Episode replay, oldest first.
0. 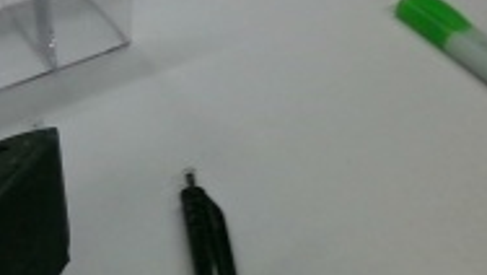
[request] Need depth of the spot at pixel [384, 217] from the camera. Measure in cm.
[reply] 23.3 cm
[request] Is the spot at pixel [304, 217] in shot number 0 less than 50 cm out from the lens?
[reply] yes
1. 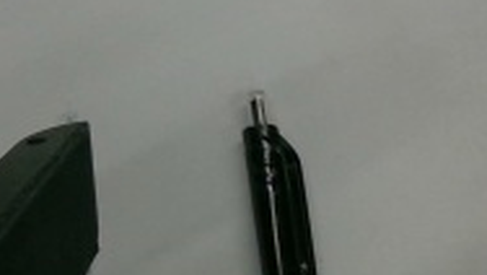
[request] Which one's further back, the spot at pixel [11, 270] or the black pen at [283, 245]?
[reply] the black pen at [283, 245]
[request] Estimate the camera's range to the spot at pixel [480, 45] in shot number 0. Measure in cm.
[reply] 30.4 cm
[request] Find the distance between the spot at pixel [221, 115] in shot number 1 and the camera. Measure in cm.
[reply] 16.8 cm
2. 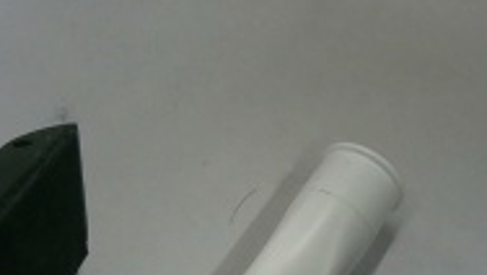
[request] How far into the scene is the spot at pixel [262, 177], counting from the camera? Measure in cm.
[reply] 18.0 cm
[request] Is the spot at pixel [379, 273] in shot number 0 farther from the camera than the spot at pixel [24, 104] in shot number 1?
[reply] yes
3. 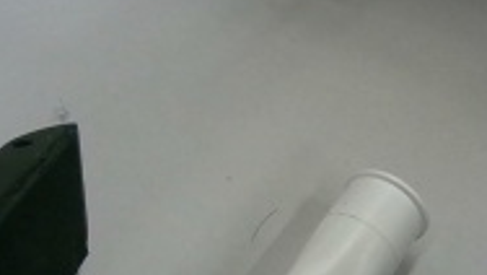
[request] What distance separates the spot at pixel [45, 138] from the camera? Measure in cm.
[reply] 8.8 cm
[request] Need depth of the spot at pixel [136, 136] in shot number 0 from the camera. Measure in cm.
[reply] 24.4 cm
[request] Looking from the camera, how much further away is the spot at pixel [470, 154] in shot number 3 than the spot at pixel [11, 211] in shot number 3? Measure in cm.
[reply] 13.5 cm
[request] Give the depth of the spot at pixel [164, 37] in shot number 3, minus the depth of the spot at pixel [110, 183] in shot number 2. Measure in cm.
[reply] 4.4 cm
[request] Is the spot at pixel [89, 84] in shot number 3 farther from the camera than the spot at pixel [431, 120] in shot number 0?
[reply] no
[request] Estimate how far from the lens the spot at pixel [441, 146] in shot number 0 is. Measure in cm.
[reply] 26.6 cm
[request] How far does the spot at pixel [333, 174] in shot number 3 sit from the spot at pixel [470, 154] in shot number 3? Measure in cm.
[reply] 5.7 cm
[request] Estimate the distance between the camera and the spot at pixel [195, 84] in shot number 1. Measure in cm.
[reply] 17.0 cm
